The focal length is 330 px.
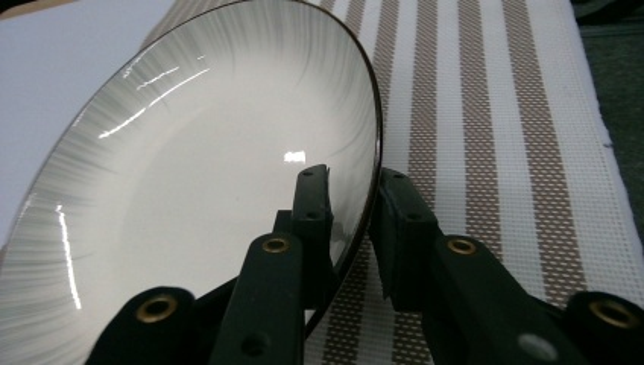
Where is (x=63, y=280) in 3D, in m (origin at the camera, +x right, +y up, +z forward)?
(-0.110, -0.042, 0.140)

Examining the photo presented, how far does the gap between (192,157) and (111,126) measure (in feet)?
0.17

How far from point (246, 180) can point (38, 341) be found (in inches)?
3.64

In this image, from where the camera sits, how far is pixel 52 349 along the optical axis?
4.41 inches

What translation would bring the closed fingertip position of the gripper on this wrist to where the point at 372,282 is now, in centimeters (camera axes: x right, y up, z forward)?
(0.9, -2.8, 0.2)

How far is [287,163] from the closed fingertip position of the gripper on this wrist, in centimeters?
3.7

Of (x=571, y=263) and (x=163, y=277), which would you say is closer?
(x=571, y=263)

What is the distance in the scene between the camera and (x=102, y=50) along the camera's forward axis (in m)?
0.30

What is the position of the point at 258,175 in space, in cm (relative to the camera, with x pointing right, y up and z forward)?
(-2.7, 0.3, 14.4)

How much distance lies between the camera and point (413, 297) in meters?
0.07

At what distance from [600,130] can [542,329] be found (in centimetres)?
11.6

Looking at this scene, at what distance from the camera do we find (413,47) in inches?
7.04

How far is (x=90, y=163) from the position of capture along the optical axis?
0.17 meters

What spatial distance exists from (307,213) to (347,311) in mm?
60

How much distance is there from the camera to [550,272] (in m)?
0.10

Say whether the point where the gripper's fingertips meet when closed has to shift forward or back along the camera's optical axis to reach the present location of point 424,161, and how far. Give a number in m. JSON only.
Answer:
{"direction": "forward", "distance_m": 0.027}

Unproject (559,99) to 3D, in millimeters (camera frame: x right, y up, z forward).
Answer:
(100, 35, 137)

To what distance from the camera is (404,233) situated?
7.0cm

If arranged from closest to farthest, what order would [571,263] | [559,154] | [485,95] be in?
[571,263]
[559,154]
[485,95]

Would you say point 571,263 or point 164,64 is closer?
point 571,263

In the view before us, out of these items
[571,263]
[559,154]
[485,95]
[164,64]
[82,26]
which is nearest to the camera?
[571,263]

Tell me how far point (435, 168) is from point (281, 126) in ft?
0.22

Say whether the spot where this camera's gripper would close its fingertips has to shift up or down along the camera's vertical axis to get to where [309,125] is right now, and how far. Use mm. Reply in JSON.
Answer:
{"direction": "up", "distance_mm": 30}

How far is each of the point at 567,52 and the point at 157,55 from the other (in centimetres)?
19.9

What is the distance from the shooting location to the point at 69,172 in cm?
16.8

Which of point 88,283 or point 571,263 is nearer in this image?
point 571,263

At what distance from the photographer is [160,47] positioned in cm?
17.0
